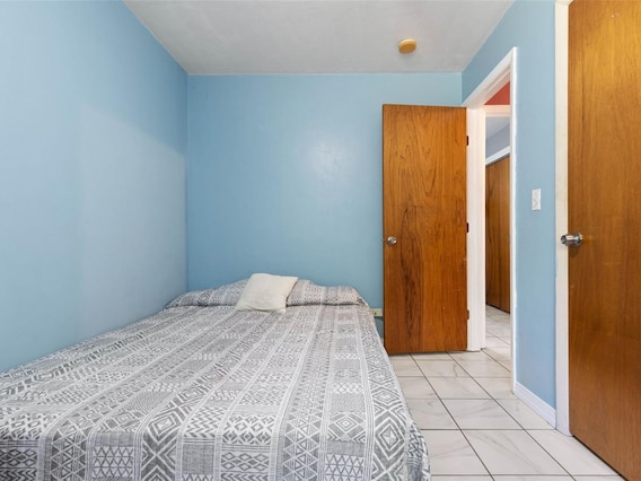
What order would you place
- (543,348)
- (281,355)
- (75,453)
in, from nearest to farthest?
(75,453) → (281,355) → (543,348)

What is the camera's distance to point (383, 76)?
2.68 metres

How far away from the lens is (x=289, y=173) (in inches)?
108

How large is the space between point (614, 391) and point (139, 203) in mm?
2673

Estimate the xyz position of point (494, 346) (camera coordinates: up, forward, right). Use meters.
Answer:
(-0.93, 2.62, 1.55)

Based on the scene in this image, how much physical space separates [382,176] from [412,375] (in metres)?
1.61

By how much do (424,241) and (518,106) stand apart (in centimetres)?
112

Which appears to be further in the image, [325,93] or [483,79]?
[325,93]

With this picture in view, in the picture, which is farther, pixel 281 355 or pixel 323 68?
pixel 323 68

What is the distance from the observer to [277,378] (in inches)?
42.0

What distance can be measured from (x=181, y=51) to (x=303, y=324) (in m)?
2.30

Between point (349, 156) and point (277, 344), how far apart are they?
1.83 metres

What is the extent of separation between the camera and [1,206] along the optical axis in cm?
125

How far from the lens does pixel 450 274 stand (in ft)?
8.13

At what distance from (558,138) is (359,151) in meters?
1.54

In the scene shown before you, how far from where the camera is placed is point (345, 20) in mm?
2012

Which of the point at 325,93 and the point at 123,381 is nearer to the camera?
the point at 123,381

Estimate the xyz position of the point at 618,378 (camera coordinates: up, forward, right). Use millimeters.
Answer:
(-536, 1126, 1159)

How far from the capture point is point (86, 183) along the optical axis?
1.64m

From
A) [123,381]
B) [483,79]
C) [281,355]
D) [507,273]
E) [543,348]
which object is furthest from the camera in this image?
[507,273]

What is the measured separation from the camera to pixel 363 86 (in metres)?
2.69

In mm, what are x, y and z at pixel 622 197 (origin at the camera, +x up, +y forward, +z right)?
(167, 1114, 1160)

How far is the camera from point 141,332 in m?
1.70
